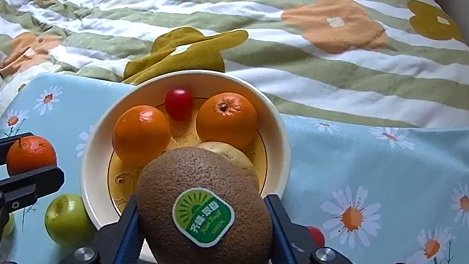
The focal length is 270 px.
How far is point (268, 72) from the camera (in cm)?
56.4
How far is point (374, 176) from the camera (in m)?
0.233
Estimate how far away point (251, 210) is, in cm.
9.3
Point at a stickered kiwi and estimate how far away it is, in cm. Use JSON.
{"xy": [206, 220], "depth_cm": 8.9}
